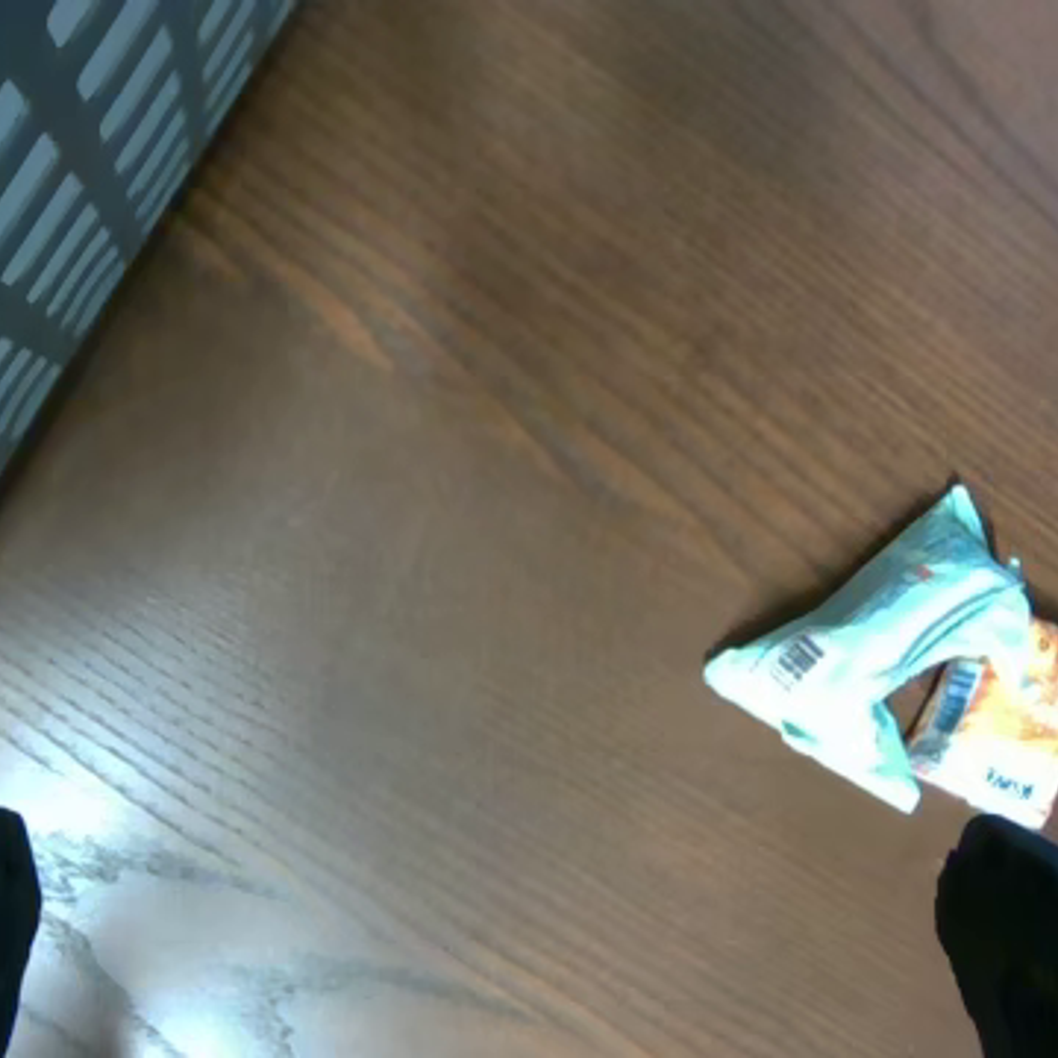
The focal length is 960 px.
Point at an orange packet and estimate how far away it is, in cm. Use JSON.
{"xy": [994, 739], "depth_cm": 36.2}
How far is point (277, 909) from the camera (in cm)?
34.5
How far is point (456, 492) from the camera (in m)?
0.353
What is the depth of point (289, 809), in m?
0.345
